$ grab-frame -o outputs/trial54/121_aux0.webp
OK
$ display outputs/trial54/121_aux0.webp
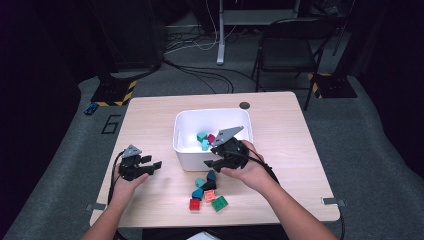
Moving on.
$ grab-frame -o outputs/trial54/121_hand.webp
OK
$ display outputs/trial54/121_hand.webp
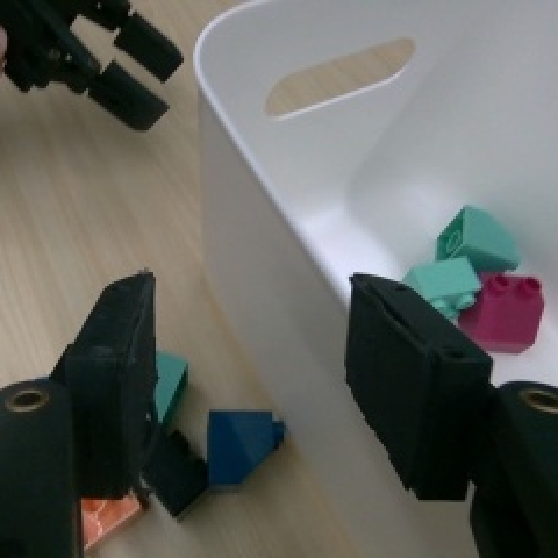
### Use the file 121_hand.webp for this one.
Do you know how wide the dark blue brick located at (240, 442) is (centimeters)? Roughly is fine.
3

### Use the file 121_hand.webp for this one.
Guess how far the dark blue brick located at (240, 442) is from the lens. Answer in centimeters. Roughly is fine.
22

